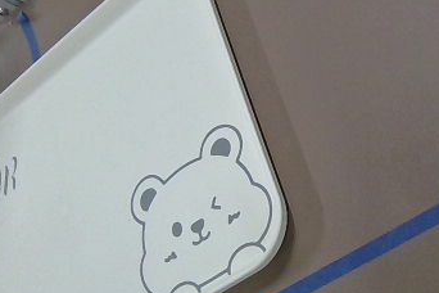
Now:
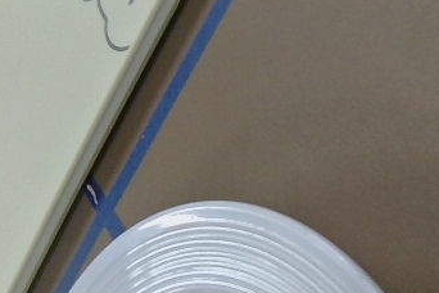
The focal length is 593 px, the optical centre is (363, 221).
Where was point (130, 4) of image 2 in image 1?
[165, 261]
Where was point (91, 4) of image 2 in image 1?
[137, 227]
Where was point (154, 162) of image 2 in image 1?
out of view
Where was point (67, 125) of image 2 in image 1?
out of view
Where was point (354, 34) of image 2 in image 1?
out of view
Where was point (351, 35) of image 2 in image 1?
out of view
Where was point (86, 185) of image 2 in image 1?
out of view
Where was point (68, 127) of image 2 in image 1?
out of view
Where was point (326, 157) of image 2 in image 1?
out of view
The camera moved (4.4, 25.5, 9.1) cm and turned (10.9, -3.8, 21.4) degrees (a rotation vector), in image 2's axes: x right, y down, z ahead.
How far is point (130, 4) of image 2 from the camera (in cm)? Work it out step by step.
Match in image 1: (165, 261)
Lens distortion: small
With the camera's turn undone = (165, 261) rotated by (-10.9, 3.8, -21.4) degrees = (250, 438)
Shift in y = 438 - 4 = 434 px
Pixels from centre = 438 - 221 = 217 px
Depth = (focal length × move down - pixels from centre × move ahead) / shift = (593 × 25.5 - 217 × 9.1) / 434 = (15121.5 - 1974.7) / 434 = 13146.8 / 434 = 30.3 cm
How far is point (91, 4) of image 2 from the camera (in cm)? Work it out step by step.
Match in image 1: (137, 227)
Lens distortion: small
With the camera's turn undone = (137, 227) rotated by (-10.9, 3.8, -21.4) degrees = (212, 414)
Shift in y = 414 - 4 = 410 px
Pixels from centre = 414 - 221 = 193 px
Depth = (focal length × move down - pixels from centre × move ahead) / shift = (593 × 25.5 - 193 × 9.1) / 410 = (15121.5 - 1756.3) / 410 = 13365.2 / 410 = 32.6 cm
